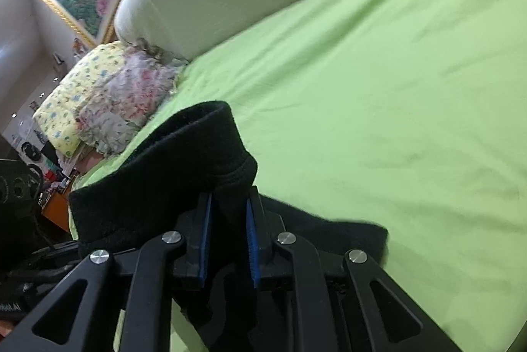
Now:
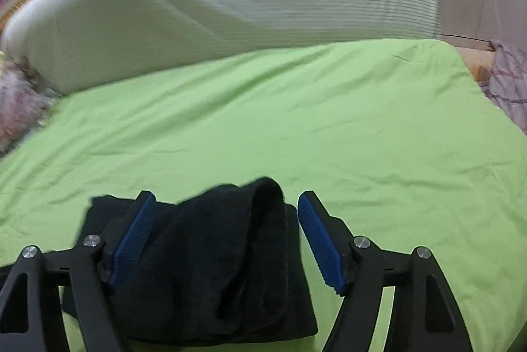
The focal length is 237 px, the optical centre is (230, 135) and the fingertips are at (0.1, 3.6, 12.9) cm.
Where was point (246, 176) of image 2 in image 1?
[358, 144]
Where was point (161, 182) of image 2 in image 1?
[265, 147]
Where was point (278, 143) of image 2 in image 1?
[403, 91]
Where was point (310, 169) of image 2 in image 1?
[439, 142]
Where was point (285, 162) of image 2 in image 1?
[408, 125]
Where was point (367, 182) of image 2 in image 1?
[517, 180]
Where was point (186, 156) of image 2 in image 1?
[295, 113]
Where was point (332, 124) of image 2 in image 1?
[476, 57]
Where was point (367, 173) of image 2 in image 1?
[521, 159]
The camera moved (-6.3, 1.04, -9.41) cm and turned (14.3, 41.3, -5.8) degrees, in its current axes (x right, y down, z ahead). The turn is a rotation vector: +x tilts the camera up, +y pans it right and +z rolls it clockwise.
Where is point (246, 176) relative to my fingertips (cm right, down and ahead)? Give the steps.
Same point in image 1: (358, 144)
Lens distortion: too large to triangulate
Depth ≈ 29.5 cm
Right of the camera = (x - centre x) * depth / focal length = (246 - 230) * 29.5 / 237 = 2.0 cm
Down from the camera = (y - centre y) * depth / focal length = (176 - 135) * 29.5 / 237 = 5.1 cm
From the fingertips = (right, down, depth) - fingertips = (2.0, 5.1, 29.5) - (0.1, 3.6, 12.9) = (1.9, 1.5, 16.6) cm
If I closed now, would that point be between the fingertips? no
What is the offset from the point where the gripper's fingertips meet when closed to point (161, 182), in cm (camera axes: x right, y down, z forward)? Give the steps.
Same point in image 1: (265, 147)
Lens distortion: small
Corrected for the turn = (265, 147) rotated by (-14.3, -41.3, 5.8) degrees = (67, 213)
Disparity in x = 67 - 161 = -94 px
Pixels from centre = 67 - 230 = -163 px
Depth = (focal length * move right - pixels from centre * move ahead) / disparity = (237 * (-6.3) - (-163) * (-9.41)) / (-94) = (-1493.1 - 1533.83) / (-94) = -3026.93 / (-94) = 32.2 cm
Right of the camera ≈ -9.8 cm
Down from the camera ≈ 6.6 cm
From the fingertips = (right, down, depth) - fingertips = (-9.8, 6.6, 32.2) - (0.1, 3.6, 12.9) = (-9.9, 3.0, 19.3) cm
If I closed now, would that point be between the fingertips? no
